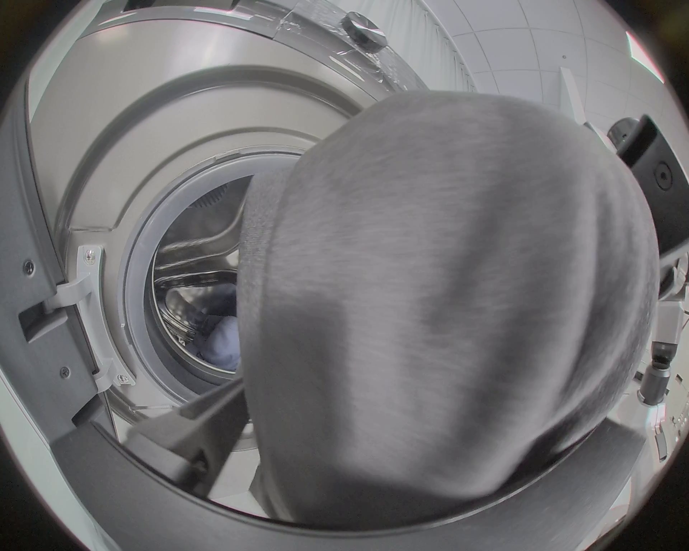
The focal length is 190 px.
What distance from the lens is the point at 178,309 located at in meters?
0.35

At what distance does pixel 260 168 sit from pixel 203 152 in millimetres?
46

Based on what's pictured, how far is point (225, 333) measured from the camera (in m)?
0.35

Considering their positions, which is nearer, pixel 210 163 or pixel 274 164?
pixel 210 163

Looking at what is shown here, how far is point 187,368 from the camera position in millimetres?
172

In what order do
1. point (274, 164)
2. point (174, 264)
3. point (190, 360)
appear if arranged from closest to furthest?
point (274, 164)
point (190, 360)
point (174, 264)

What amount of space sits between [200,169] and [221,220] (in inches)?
11.77

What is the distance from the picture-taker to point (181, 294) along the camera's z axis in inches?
13.74

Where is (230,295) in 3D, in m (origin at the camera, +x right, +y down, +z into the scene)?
(-0.296, 0.054, 0.437)

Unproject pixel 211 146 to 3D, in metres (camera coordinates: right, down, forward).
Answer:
(-0.099, -0.096, 0.102)

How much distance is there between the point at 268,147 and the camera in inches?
4.96

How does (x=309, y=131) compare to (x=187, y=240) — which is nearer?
(x=309, y=131)

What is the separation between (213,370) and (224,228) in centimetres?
28.4

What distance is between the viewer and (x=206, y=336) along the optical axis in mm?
351

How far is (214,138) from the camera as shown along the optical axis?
102 millimetres

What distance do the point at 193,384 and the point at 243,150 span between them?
24.7 centimetres

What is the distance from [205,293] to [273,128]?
1.376 feet

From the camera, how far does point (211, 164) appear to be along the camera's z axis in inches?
4.07

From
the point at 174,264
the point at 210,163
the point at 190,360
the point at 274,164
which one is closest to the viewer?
the point at 210,163

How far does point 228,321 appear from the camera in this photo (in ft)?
1.22

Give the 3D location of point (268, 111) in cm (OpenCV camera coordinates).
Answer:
(-6.3, -13.6, 11.6)

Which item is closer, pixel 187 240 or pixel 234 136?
pixel 234 136

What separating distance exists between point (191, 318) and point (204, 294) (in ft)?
0.24
